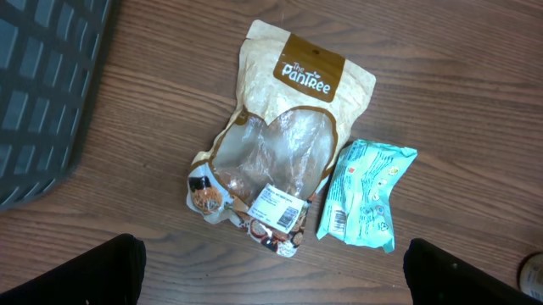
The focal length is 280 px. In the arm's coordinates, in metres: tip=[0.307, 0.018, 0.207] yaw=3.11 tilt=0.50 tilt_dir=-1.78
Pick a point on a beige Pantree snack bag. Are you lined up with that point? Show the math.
Beige Pantree snack bag: pixel (257, 178)
Where the gripper would land: (254, 193)
Offset right in the picture ≈ 0.004 m
Offset up in the picture ≈ 0.015 m
Picture right, in the arm's axes = (cos(yaw), sin(yaw)) = (cos(3.11), sin(3.11)) = (-1.000, 0.032)
Picture up, in the arm's axes = (-sin(yaw), cos(yaw)) = (-0.032, -1.000)
Move = offset right × picture right + offset up × picture up = 0.004 × (-1.000, 0.032) + 0.015 × (-0.032, -1.000) = (-0.004, -0.015) m
Target = tip + move = (0.307, 0.018) + (-0.004, -0.015) = (0.303, 0.003) m
Length of the move = √((-0.004)² + (-0.015)²) = 0.016 m
Lined up (within 0.02 m)? 0.016 < 0.02, so yes
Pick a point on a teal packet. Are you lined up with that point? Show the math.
Teal packet: pixel (374, 163)
Where the gripper would land: (254, 193)
Offset right in the picture ≈ 0.125 m
Offset up in the picture ≈ 0.030 m
Picture right, in the arm's axes = (cos(yaw), sin(yaw)) = (cos(3.11), sin(3.11)) = (-1.000, 0.032)
Picture up, in the arm's axes = (-sin(yaw), cos(yaw)) = (-0.032, -1.000)
Move = offset right × picture right + offset up × picture up = 0.125 × (-1.000, 0.032) + 0.030 × (-0.032, -1.000) = (-0.126, -0.026) m
Target = tip + move = (0.307, 0.018) + (-0.126, -0.026) = (0.181, -0.008) m
Length of the move = √((-0.126)² + (-0.026)²) = 0.129 m
Lined up (within 0.02 m)? 0.129 ≥ 0.02, so no
